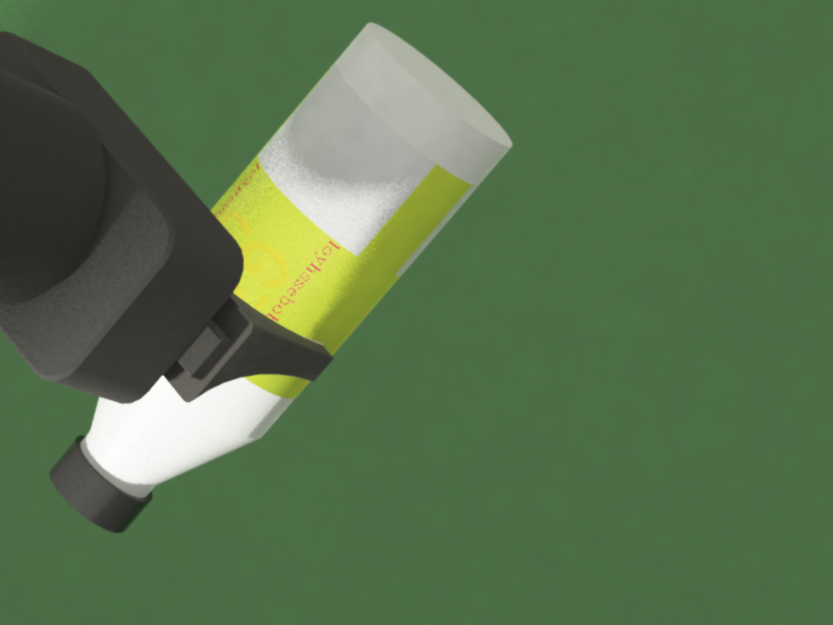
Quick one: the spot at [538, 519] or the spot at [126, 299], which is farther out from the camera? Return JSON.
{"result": "spot at [538, 519]"}

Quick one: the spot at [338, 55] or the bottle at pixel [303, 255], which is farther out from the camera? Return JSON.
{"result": "spot at [338, 55]"}

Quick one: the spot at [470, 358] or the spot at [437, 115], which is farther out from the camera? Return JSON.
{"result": "spot at [470, 358]"}

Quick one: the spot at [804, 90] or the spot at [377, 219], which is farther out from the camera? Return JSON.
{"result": "spot at [804, 90]"}

